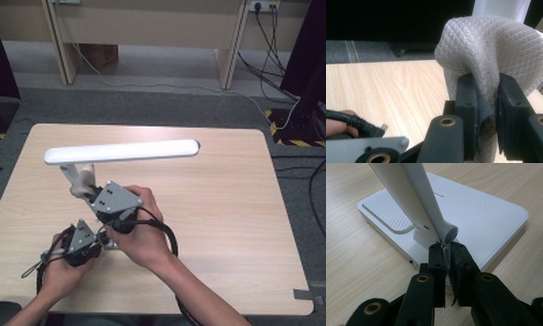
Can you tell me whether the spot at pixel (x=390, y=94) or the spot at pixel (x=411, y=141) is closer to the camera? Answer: The spot at pixel (x=411, y=141)
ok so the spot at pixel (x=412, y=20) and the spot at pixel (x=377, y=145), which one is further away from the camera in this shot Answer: The spot at pixel (x=412, y=20)
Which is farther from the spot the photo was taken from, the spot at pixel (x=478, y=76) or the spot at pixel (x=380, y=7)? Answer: The spot at pixel (x=380, y=7)
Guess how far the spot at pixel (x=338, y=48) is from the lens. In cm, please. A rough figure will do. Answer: 148 cm
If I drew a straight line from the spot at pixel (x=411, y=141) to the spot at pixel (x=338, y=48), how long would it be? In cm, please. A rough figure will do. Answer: 135 cm
